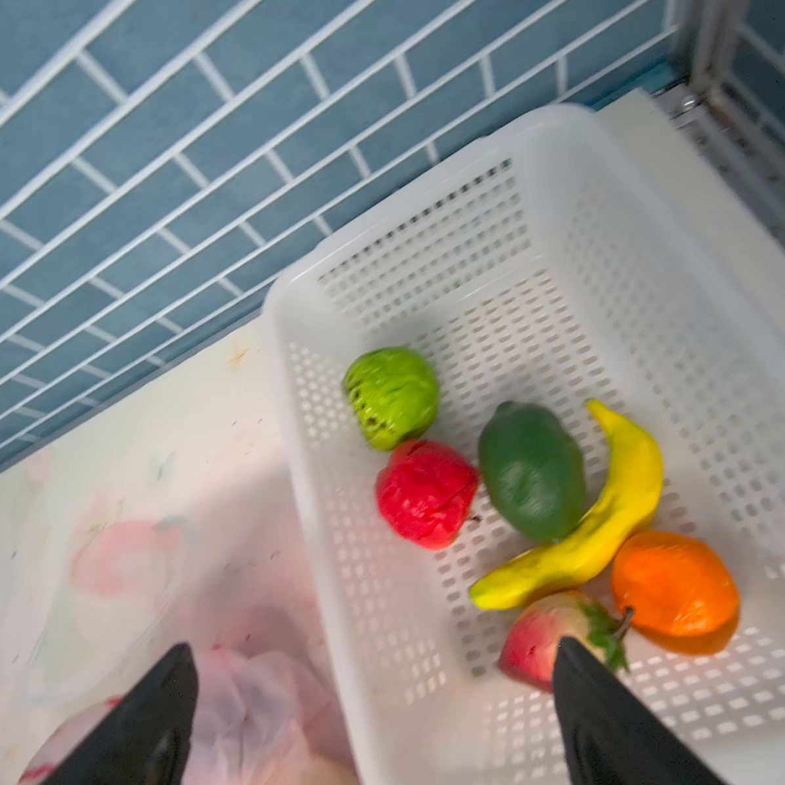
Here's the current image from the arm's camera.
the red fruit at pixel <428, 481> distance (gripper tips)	20.6 centimeters
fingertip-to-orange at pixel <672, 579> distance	22.4 centimeters
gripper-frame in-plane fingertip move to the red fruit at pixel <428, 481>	right: 4.4 centimeters / down: 8.7 centimeters
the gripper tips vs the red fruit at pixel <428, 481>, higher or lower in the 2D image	lower
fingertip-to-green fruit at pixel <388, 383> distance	24.1 centimeters
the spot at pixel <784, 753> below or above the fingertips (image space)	below
